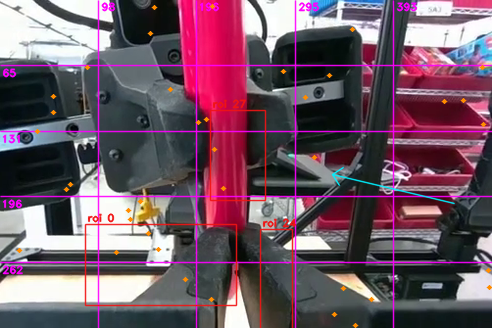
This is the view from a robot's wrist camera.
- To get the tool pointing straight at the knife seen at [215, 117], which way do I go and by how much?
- Left: 7 millimetres, up: 42 millimetres
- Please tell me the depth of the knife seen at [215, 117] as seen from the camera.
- 88 millimetres
